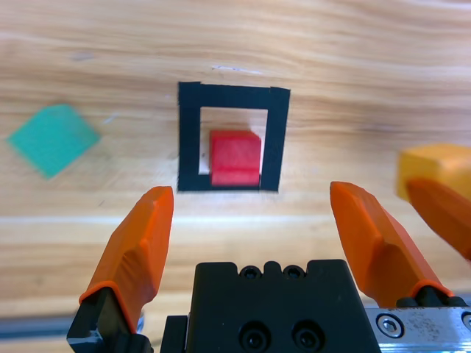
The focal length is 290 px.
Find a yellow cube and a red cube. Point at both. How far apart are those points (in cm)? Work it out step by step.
Yellow cube: at (444, 163), depth ~ 19.0 cm
Red cube: at (236, 150), depth ~ 23.7 cm
Offset in the image plane ~ 13.8 cm
Depth offset = 23.7 - 19.0 = 4.7 cm
Total distance = sqrt(offset in the image plane**2 + depth offset**2) = sqrt(13.8**2 + 4.7**2) = 14.6 cm
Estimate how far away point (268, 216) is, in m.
0.306
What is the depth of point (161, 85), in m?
0.251
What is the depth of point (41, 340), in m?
0.308
